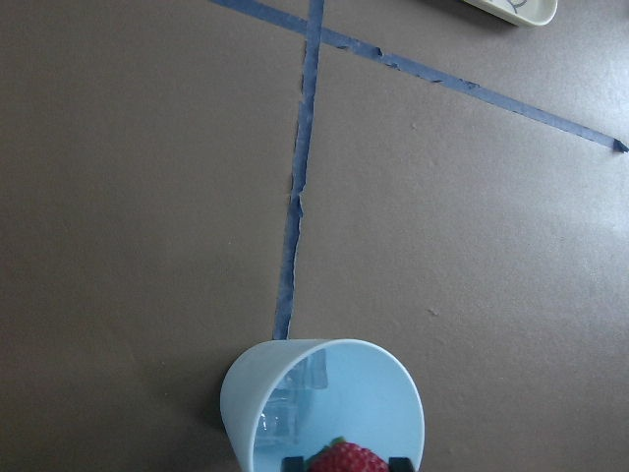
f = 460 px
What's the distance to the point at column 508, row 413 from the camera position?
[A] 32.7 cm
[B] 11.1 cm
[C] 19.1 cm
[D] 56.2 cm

A

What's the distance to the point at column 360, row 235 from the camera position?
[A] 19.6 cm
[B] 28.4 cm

B

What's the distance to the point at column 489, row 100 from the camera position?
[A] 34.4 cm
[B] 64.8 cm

A

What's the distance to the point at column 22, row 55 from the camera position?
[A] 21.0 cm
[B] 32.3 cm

A

